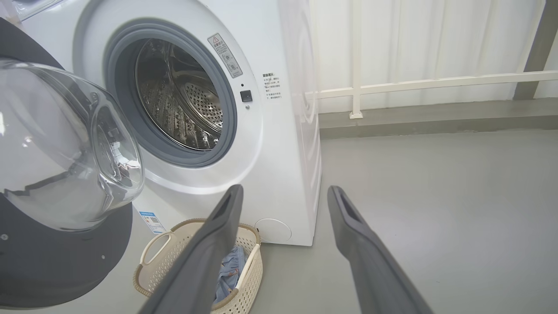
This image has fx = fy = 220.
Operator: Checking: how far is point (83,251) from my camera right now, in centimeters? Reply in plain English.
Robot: Point (83,251) sits about 32.5cm away.
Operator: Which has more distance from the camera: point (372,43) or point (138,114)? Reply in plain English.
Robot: That's point (372,43).
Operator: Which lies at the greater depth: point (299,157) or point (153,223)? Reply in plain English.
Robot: That would be point (153,223).
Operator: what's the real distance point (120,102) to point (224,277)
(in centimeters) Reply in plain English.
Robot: roughly 49.9cm
